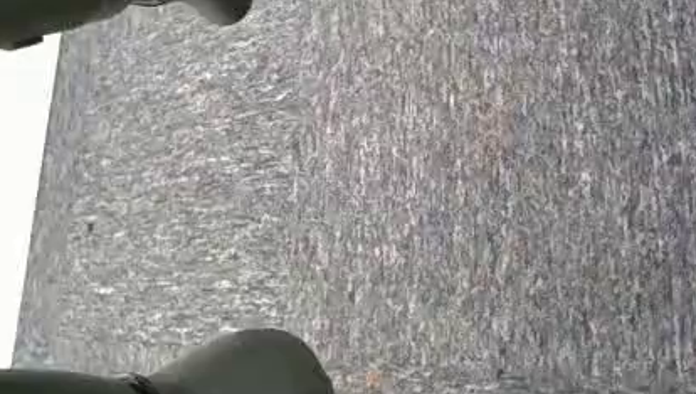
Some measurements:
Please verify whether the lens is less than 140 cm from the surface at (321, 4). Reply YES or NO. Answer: YES
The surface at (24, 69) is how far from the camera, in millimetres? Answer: 1161 mm
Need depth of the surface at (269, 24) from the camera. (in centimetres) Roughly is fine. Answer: 89 cm
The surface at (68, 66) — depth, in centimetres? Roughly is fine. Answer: 118 cm
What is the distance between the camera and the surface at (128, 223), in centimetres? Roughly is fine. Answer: 101 cm
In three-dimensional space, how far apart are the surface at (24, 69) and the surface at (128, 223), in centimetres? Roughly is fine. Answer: 36 cm
